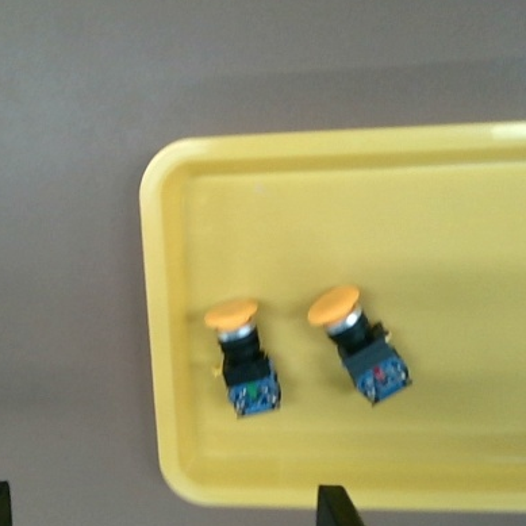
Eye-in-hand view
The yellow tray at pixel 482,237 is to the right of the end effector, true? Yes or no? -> Yes
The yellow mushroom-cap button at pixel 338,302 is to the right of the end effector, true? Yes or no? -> Yes
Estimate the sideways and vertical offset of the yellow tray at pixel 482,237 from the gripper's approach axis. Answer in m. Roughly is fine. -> 0.20 m right and 0.08 m up
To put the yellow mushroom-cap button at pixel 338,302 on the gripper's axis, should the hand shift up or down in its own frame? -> Up
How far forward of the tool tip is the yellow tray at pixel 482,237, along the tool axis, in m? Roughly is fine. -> 0.20 m
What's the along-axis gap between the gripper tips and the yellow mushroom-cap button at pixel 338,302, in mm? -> 191 mm
